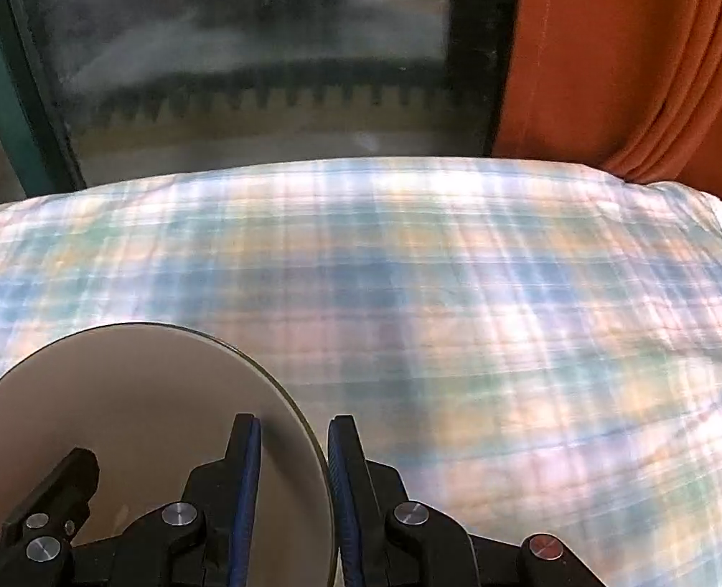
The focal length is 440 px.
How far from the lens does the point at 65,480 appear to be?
0.105 metres

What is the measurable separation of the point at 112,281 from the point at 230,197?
15.2cm

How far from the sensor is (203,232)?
16.21 inches

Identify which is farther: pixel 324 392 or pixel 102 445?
pixel 324 392

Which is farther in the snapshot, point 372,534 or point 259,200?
point 259,200

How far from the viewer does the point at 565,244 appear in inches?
17.38

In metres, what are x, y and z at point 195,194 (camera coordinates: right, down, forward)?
(-0.175, -0.110, 0.446)

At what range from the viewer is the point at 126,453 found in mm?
131

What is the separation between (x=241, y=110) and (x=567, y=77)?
46.1cm

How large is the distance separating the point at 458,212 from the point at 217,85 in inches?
15.52

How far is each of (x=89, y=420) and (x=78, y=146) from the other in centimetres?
66.5

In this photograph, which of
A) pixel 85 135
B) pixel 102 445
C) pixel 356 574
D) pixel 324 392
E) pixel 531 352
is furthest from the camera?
pixel 85 135

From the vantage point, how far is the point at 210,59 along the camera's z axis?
54.1 cm

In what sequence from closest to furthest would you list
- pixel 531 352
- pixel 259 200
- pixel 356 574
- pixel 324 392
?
pixel 356 574 < pixel 324 392 < pixel 531 352 < pixel 259 200

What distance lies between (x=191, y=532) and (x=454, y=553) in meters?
0.047

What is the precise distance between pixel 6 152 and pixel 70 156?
4.71 inches

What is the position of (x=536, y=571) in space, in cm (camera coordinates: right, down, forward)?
(3.3, 4.7, 6.2)

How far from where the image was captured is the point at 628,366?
0.341m

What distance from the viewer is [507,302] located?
1.249 ft

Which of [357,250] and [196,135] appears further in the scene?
[196,135]

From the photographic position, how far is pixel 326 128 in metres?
0.657

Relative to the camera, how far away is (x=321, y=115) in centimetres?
64.0

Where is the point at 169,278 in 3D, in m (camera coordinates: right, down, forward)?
(-0.171, -0.015, 0.372)
